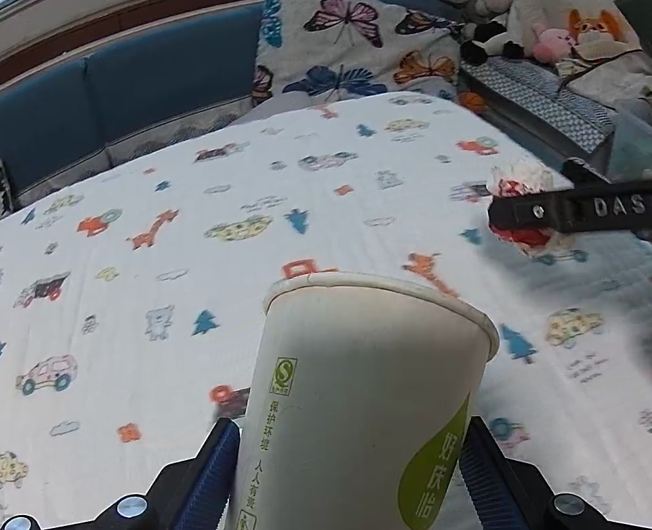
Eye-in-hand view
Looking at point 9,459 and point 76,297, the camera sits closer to point 9,459.
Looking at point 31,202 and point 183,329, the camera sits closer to point 183,329.
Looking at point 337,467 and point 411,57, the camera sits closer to point 337,467.
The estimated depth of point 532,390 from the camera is 0.199 m.
